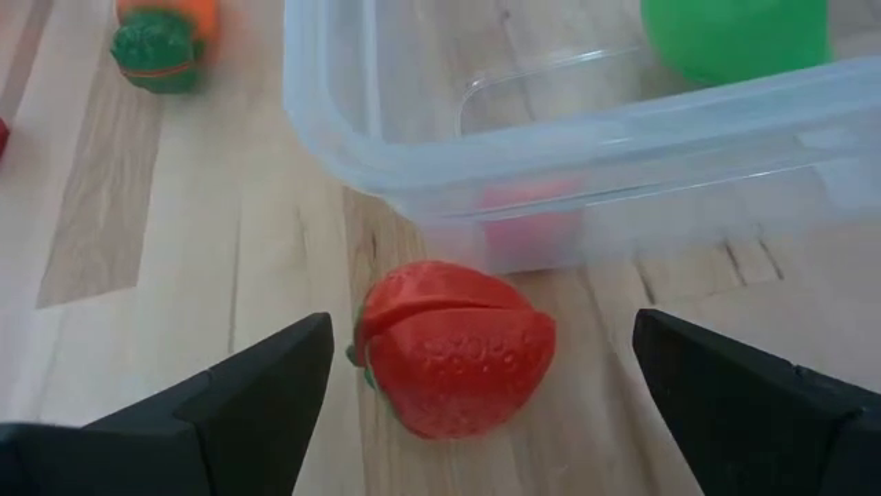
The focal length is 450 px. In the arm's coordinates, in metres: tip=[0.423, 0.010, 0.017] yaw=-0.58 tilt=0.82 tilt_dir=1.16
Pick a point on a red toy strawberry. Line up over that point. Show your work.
Red toy strawberry: at (454, 350)
Going straight down, the gripper lands at: (485, 328)
Gap right in the picture ≈ -0.006 m
Gap up in the picture ≈ -0.007 m
Picture right, in the arm's axes = (cos(yaw), sin(yaw)) = (cos(-0.58), sin(-0.58)) = (0.836, -0.548)
Picture up, in the arm's axes = (-sin(yaw), cos(yaw)) = (0.548, 0.836)
Move = gap right × picture right + gap up × picture up = -0.006 × (0.836, -0.548) + (-0.007) × (0.548, 0.836) = (-0.009, -0.003) m
New position = tip + move = (0.423, 0.010) + (-0.009, -0.003) = (0.414, 0.007) m
Distance to move = √((-0.009)² + (-0.003)²) = 0.009 m
Lined up before the move (within 0.02 m)? 0.009 < 0.02, so yes
